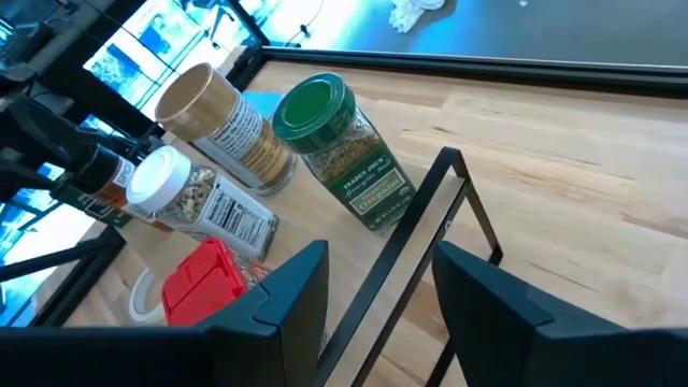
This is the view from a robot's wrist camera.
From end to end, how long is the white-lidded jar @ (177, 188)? about 108 millimetres
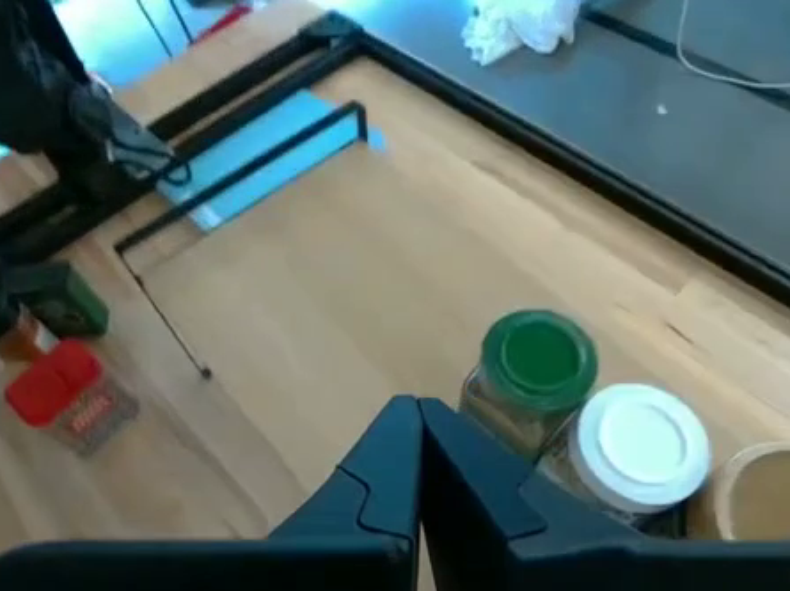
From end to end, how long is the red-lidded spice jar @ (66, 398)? about 87 millimetres
